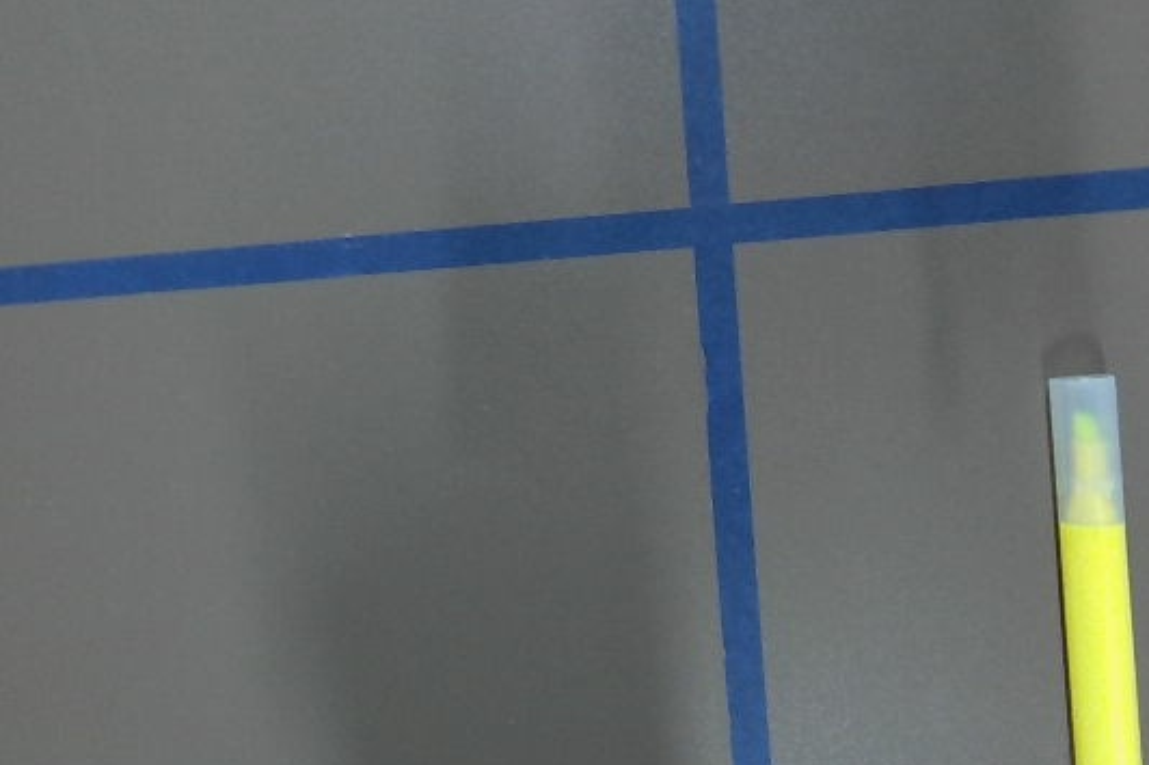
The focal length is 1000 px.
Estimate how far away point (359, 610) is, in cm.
26.5
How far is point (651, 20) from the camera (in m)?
0.25
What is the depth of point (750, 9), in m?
0.25
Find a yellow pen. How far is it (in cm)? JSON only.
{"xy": [1106, 733], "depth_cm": 24.6}
